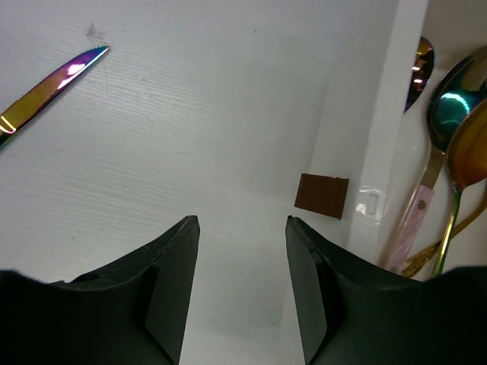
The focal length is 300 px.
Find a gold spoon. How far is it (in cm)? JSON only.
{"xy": [467, 148], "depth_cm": 18.1}
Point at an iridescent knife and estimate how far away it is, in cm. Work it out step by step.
Pixel: (29, 106)
Opposite edges: (40, 83), (54, 98)
Span in pixels = sqrt((54 - 40)**2 + (98 - 83)**2) = 21 px
Actual span ~ 1.7 cm
Distance = focal length * actual span / span in pixels = 300 * 1.7 / 21 = 24.3 cm
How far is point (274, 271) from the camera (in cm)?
27.6
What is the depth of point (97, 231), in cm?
25.9
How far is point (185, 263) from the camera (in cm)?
12.0
